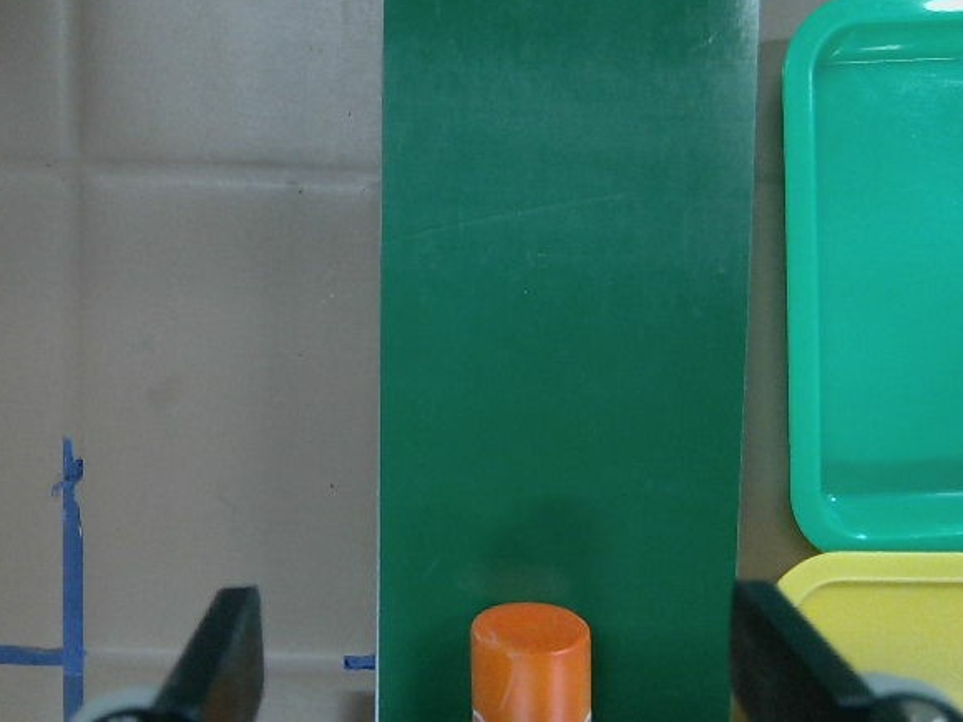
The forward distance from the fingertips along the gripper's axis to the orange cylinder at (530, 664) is 10.8 cm.
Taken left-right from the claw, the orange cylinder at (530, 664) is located 2.1 cm to the right.
